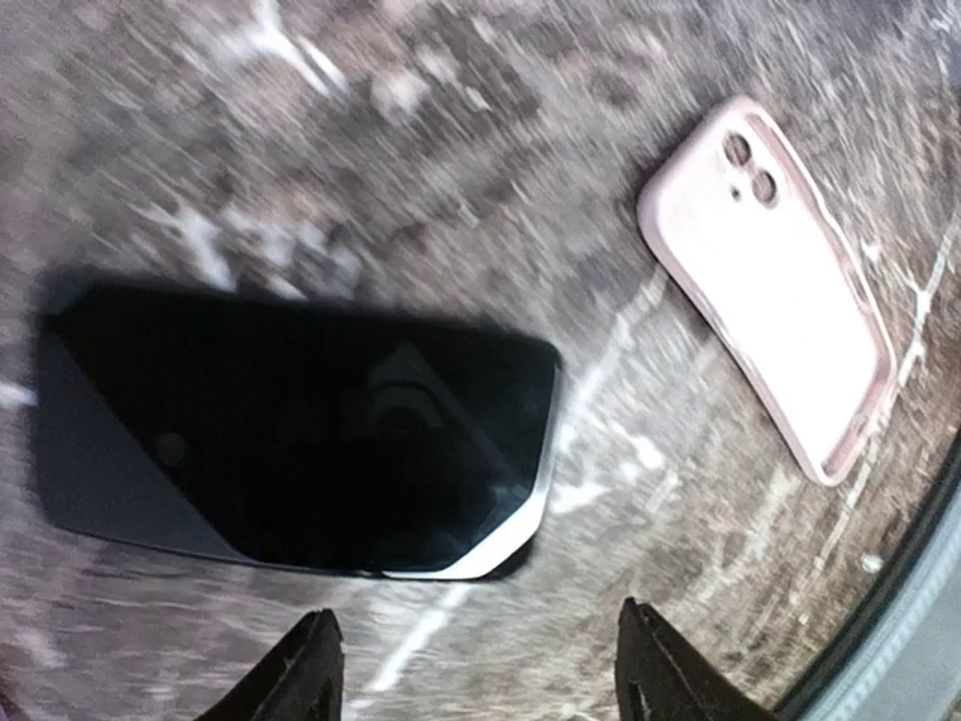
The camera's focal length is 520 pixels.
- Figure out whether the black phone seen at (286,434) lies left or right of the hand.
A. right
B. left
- B
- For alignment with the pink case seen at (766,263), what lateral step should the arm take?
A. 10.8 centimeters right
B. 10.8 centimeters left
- A
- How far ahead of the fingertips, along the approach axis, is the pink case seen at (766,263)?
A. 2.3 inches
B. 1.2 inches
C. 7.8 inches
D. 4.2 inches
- D
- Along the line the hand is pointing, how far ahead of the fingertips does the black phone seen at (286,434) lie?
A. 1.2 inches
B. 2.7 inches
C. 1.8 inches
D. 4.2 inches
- C
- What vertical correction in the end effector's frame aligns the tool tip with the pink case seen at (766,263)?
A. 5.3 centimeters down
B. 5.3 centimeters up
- B
